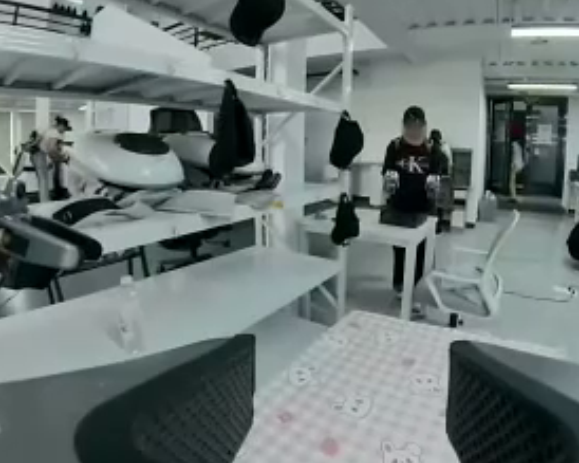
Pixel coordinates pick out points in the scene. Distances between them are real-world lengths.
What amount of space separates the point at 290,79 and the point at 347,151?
26.82 inches

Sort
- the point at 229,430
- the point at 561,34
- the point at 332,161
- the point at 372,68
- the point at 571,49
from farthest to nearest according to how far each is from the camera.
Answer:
the point at 372,68, the point at 571,49, the point at 561,34, the point at 332,161, the point at 229,430

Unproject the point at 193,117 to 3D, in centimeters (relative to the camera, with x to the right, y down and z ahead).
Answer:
(-57.1, -63.9, 179.4)

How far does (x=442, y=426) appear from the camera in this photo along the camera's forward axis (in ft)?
1.93

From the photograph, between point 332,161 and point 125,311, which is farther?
point 332,161

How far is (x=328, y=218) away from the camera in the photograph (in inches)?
77.46

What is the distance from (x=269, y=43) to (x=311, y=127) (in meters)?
3.13

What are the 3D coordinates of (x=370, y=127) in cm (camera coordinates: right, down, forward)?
(117.7, -153.2, 447.2)

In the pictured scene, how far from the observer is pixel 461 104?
12.361 ft

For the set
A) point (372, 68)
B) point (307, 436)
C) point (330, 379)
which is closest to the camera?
point (307, 436)

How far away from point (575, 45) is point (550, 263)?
8.884 ft

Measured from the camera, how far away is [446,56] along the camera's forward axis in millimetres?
3652

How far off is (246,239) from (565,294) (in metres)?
2.54

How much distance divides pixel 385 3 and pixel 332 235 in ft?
8.55

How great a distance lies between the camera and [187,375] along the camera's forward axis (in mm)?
76

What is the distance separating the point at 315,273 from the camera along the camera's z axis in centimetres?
157.0

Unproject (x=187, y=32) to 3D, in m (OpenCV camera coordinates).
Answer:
(-2.101, -3.661, 5.452)

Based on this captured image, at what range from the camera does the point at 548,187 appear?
3861 mm

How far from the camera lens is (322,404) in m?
0.70

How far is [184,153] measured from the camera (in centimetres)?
114.0

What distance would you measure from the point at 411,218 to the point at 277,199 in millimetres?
971

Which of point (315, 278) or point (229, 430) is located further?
point (315, 278)

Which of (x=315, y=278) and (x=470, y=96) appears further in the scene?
(x=470, y=96)
